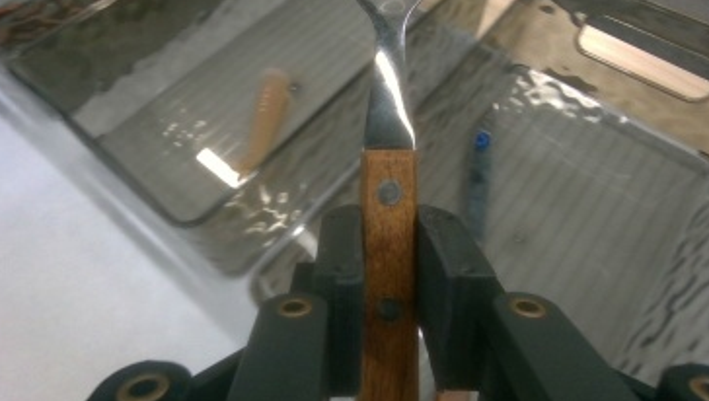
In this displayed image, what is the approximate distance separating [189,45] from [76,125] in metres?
0.132

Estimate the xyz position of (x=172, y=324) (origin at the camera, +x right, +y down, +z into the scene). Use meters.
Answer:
(-0.101, 0.069, 0.231)

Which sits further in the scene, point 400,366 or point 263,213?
point 263,213

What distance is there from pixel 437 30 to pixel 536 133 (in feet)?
0.322

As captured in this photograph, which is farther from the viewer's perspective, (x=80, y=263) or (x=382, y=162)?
(x=80, y=263)

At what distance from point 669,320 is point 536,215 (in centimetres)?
8.6

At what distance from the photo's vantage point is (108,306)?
0.775 feet

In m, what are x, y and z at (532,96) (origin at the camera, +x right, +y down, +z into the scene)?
(0.127, -0.074, 0.304)

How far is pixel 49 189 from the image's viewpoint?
273mm

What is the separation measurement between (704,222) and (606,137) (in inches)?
3.10

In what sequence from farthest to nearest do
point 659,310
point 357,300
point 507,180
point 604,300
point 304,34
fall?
point 304,34
point 507,180
point 604,300
point 659,310
point 357,300

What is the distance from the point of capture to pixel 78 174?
0.915ft

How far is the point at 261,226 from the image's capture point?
8.88 inches

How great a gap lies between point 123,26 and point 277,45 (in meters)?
0.109

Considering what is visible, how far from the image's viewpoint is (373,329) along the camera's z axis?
84 mm

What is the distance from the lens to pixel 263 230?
0.231m

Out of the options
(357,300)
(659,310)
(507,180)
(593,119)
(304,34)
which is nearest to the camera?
(357,300)

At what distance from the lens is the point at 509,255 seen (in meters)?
0.248

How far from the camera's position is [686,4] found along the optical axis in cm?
26.1

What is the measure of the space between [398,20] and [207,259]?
0.196 meters

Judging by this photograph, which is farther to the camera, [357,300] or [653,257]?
[653,257]

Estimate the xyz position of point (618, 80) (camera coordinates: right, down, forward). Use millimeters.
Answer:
(177, -80, 286)

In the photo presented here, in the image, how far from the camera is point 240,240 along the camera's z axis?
216 mm
